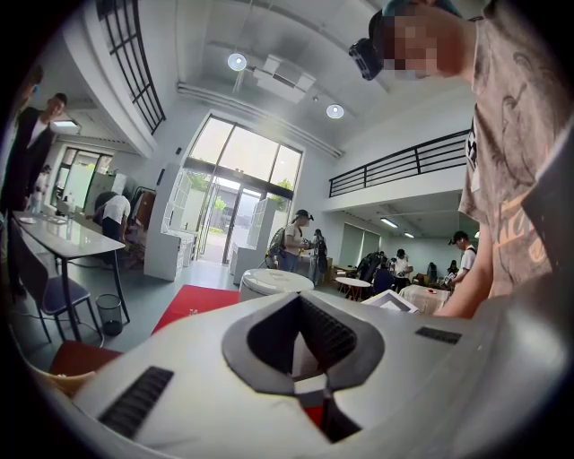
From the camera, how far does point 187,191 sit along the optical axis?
7.109 ft

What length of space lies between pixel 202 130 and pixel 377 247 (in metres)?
6.71

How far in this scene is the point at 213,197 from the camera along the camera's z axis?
2809 millimetres

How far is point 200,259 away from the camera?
108.27 inches

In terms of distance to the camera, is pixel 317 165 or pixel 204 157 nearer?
pixel 204 157

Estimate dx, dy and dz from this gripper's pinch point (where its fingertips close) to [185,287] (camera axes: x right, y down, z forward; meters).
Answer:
(-0.504, 0.225, 0.392)

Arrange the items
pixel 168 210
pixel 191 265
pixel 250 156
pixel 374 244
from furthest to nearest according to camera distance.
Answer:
pixel 374 244 > pixel 250 156 > pixel 191 265 > pixel 168 210

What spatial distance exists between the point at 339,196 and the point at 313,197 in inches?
27.24

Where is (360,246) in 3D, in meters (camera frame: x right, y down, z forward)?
(2.389, 0.656, 4.446)

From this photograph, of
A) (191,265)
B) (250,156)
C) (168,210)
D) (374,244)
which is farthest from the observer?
(374,244)

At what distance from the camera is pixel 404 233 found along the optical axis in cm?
399.7

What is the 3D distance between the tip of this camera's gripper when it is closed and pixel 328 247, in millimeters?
3934

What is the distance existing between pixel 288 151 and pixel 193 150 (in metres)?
2.37

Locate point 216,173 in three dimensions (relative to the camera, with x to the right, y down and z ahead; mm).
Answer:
(-1700, -1220, 2699)

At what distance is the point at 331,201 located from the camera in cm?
361.6

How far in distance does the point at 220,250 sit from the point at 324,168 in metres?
3.53

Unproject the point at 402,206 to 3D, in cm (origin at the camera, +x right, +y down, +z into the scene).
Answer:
(255.0, -48.4, 261.3)

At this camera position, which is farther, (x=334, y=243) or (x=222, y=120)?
(x=334, y=243)

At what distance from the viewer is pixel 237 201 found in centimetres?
303.8

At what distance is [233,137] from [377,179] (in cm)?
352.5

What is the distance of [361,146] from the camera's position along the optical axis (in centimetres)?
303.2

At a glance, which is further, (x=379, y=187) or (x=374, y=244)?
(x=374, y=244)

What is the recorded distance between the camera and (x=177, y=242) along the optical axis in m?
1.62

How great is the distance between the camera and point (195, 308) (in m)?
0.39

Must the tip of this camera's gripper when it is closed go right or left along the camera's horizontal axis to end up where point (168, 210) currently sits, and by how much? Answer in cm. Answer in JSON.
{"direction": "left", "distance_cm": 188.0}

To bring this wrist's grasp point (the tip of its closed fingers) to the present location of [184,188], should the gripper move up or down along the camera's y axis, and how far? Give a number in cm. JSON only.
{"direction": "up", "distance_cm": 74.2}

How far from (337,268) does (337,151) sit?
133.82 inches
